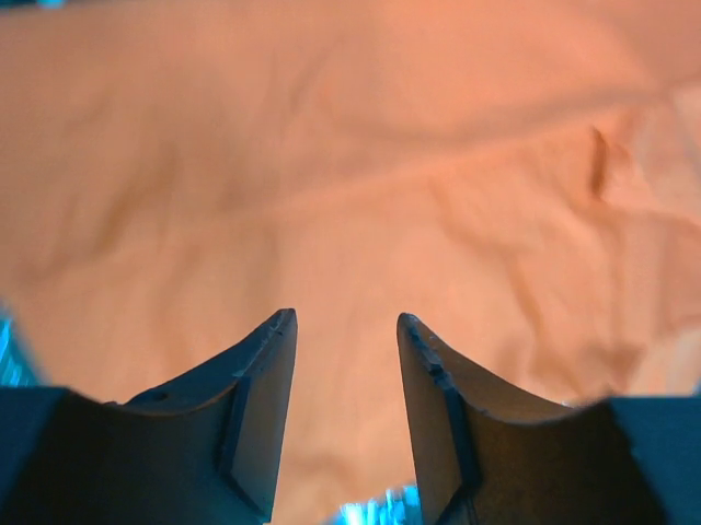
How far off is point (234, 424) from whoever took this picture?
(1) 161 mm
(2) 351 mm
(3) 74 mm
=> 3
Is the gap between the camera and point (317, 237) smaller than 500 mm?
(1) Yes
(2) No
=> 1
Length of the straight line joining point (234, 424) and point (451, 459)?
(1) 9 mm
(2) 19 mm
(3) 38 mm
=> 3
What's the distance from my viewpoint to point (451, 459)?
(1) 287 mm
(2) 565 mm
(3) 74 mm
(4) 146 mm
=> 3
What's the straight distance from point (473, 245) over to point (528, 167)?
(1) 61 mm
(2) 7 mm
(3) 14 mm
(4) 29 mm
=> 1
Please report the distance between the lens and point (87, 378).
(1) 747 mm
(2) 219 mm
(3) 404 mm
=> 2
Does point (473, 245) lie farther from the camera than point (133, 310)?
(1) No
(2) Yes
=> 2
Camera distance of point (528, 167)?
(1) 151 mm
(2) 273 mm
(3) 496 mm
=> 2
